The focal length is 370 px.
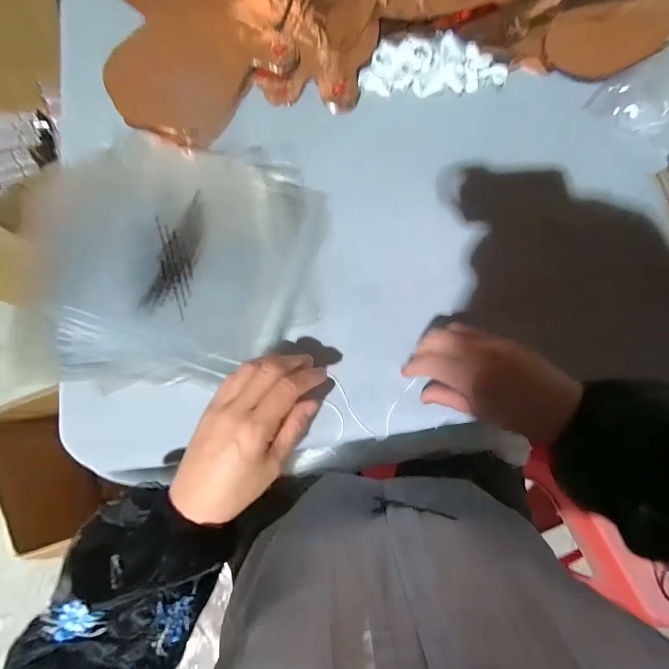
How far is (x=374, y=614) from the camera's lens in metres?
0.21

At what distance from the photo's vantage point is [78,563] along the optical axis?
0.24 meters

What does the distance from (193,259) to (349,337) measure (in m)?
0.17

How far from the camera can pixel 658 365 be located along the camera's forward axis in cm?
36.1

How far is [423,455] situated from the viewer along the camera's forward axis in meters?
0.47

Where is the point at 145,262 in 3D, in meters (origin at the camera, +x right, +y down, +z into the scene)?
(-0.186, -0.071, 0.364)

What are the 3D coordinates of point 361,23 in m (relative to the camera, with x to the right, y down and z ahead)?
(0.030, -0.354, 0.421)

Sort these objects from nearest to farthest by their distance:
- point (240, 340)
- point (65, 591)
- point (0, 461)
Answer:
point (65, 591), point (240, 340), point (0, 461)

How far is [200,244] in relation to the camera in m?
0.37

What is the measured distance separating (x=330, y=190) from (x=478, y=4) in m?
0.29

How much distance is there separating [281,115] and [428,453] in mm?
440

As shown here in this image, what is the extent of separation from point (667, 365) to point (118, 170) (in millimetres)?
584

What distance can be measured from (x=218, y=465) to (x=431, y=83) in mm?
448

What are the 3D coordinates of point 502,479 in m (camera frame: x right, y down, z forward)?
(0.205, 0.177, 0.450)

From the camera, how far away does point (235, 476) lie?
0.859 ft

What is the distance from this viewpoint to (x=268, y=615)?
0.24 m

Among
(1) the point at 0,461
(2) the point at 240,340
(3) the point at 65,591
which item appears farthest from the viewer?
(1) the point at 0,461

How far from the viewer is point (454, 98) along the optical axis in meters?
0.42

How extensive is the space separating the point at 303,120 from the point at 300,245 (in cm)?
15.3

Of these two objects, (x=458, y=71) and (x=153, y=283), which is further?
(x=458, y=71)

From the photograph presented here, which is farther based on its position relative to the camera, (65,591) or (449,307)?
(449,307)

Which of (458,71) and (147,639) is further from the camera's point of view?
(458,71)

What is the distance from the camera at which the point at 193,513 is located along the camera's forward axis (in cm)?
26.2
